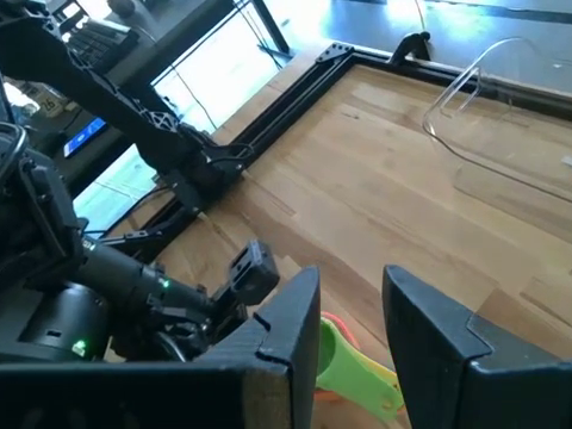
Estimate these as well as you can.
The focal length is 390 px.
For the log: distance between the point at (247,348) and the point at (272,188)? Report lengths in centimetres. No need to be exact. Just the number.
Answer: 60
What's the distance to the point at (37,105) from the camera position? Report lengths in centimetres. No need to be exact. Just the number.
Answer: 106
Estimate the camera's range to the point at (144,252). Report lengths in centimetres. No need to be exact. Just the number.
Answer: 71
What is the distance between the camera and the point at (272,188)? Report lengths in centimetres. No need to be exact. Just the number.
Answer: 66
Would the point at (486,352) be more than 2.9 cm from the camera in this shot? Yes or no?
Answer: yes
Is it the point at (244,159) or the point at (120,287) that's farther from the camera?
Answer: point at (244,159)
